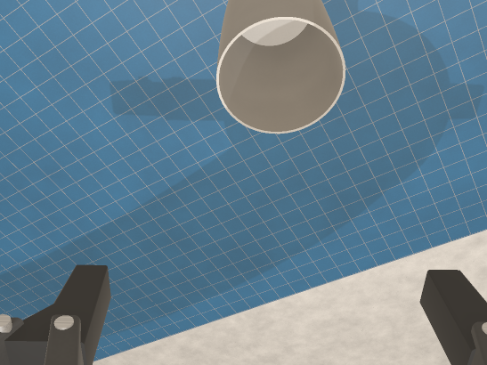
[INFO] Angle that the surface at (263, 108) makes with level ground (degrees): 89°
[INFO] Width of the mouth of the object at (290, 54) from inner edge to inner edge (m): 0.053 m
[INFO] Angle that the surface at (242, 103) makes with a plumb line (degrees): 1°
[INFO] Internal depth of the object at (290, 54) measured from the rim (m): 0.084 m
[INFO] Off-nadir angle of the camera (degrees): 38°
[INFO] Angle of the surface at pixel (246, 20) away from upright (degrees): 0°
